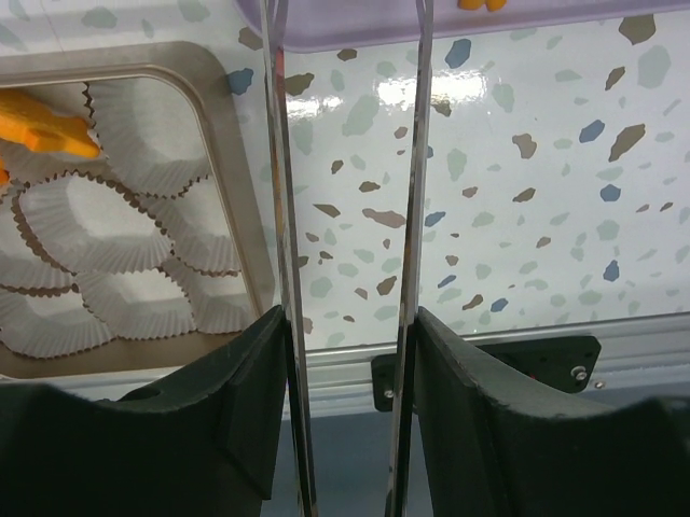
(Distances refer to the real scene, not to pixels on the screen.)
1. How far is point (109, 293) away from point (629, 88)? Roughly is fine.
Approx. 35 cm.
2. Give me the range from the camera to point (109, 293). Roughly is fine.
Approx. 29 cm.
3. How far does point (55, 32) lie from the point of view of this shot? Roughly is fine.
Approx. 21 cm.
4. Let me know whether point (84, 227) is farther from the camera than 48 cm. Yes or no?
No.
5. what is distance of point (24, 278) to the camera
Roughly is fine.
Approx. 27 cm.
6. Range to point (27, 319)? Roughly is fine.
Approx. 29 cm.
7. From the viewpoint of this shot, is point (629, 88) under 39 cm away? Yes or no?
Yes.
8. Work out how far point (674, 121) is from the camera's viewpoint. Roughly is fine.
Approx. 26 cm.
